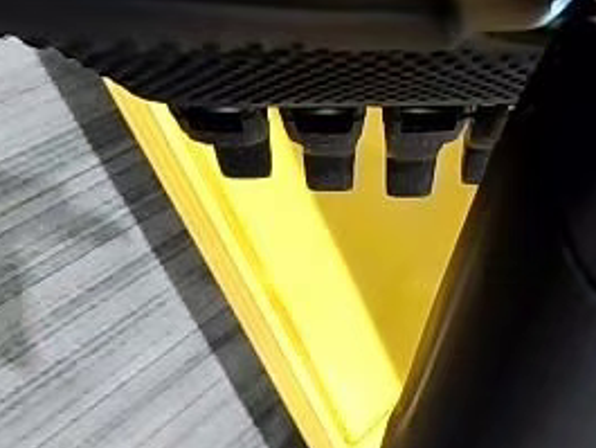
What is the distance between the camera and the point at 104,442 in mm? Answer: 689
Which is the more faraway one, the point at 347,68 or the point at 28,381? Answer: point at 28,381
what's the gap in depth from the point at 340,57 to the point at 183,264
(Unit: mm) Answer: 653
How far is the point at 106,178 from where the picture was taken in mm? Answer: 697
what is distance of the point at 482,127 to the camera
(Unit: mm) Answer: 137
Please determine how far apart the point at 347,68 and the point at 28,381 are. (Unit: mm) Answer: 635
